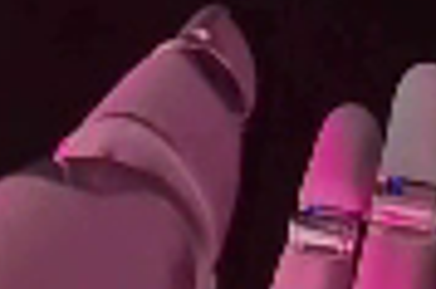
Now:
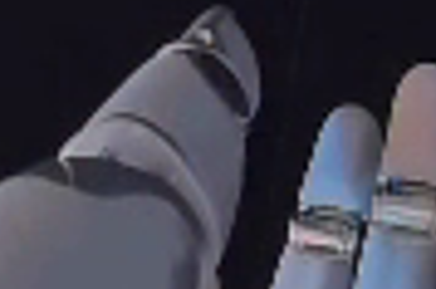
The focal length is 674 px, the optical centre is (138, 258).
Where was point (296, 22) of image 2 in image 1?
[291, 6]
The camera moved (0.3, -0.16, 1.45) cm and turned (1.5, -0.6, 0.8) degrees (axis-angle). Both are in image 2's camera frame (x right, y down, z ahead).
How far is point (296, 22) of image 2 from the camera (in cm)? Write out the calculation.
In image 1: (291, 6)
Lens distortion: too large to triangulate
Estimated depth ≈ 66.8 cm
